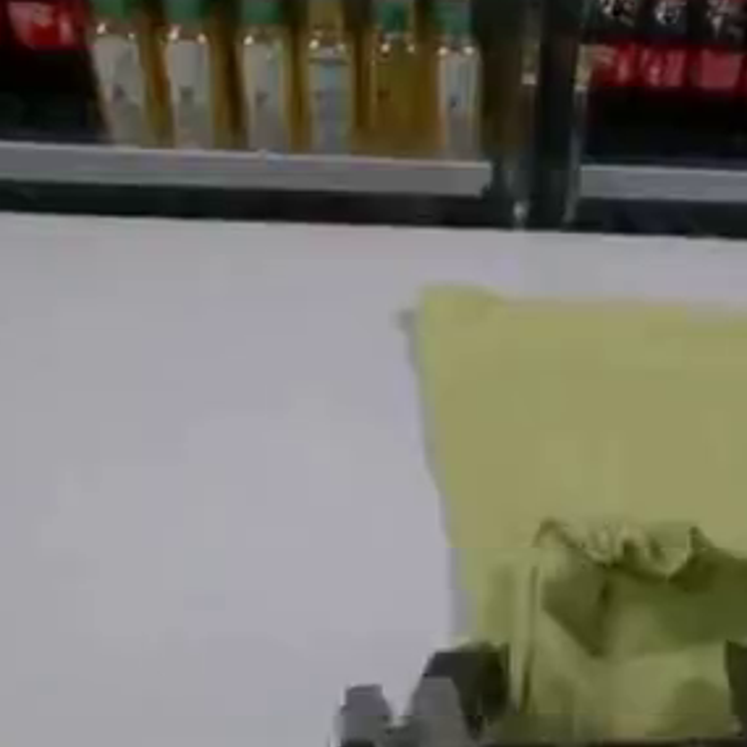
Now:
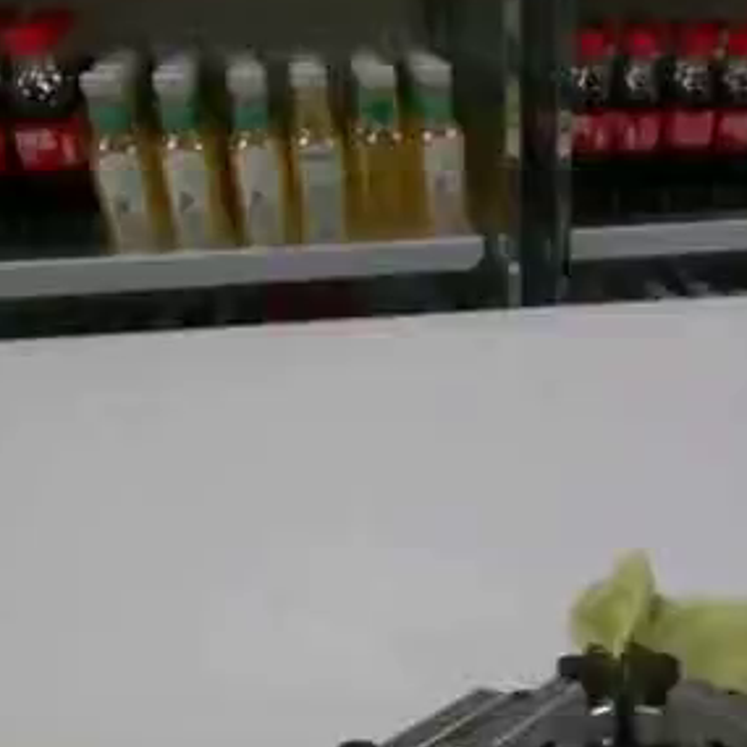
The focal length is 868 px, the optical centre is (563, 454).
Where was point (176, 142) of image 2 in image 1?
[179, 32]
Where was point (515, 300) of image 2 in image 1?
[518, 231]
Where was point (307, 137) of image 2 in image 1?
[318, 40]
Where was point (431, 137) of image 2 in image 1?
[447, 52]
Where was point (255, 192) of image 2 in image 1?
[259, 93]
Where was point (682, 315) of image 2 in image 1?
[696, 254]
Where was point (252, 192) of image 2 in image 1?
[257, 93]
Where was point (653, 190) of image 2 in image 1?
[673, 131]
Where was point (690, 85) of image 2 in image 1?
[721, 24]
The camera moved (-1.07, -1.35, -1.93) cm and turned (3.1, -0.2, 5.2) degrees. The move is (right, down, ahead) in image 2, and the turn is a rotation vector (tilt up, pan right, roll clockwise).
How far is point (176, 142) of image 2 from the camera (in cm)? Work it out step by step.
Same point in image 1: (179, 32)
Lens distortion: small
With the camera's turn undone = (179, 32) rotated by (-3.1, 0.2, -5.2) degrees = (158, 124)
Disparity in x = 158 − 176 = -18 px
Pixels from centre = 158 − 563 = -405 px
Depth = (focal length × move right − pixels from centre × move ahead) / disparity = (868 × (-1.07) − (-405) × (-1.93)) / (-18) = (-928.76 − 781.65) / (-18) = -1710.41 / (-18) = 95.0 cm
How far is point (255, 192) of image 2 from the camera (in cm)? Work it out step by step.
Same point in image 1: (259, 93)
Lens distortion: small
With the camera's turn undone = (259, 93) rotated by (-3.1, 0.2, -5.2) degrees = (240, 175)
Disparity in y = 175 − 192 = -17 px
Pixels from centre = 175 − 454 = -279 px
Depth = (focal length × move down − pixels from centre × move ahead) / disparity = (868 × (-1.35) − (-279) × (-1.93)) / (-17) = (-1171.8 − 538.47) / (-17) = -1710.27 / (-17) = 100.6 cm
